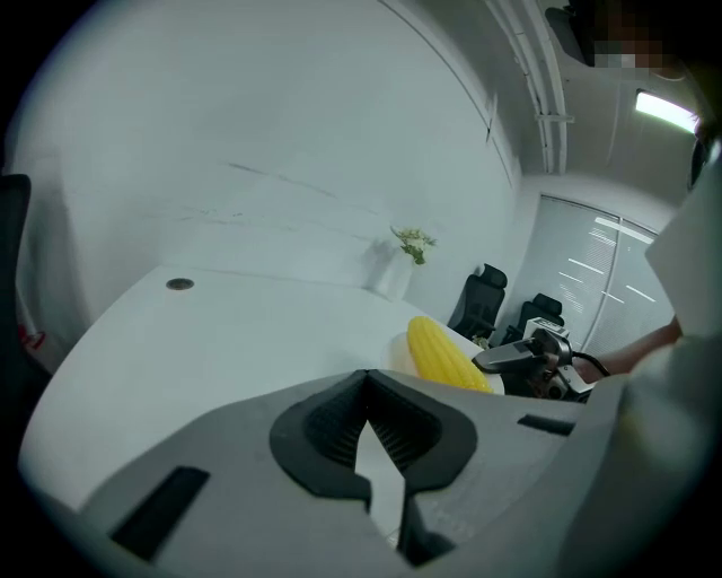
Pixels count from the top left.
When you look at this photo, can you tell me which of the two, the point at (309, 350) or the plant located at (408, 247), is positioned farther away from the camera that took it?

The farther one is the plant located at (408, 247).

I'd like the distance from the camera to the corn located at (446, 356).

I'd say 6.5 inches.

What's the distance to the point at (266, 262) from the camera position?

20.3 inches, roughly.

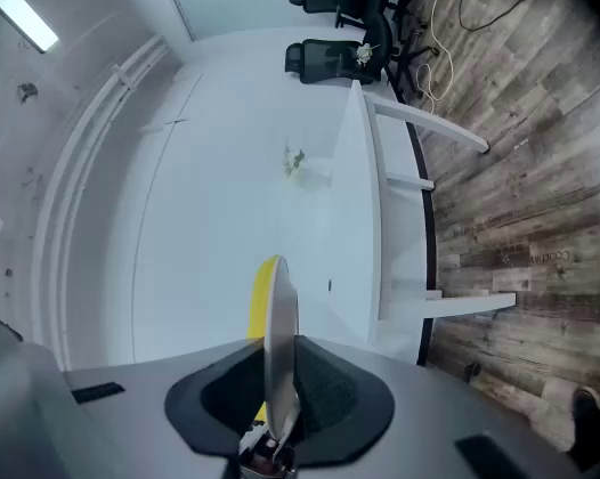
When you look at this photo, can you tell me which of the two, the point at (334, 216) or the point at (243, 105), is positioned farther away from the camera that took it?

The farther one is the point at (243, 105).

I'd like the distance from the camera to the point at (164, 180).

I'd say 45.5 inches.

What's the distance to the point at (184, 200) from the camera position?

44.1 inches, roughly.

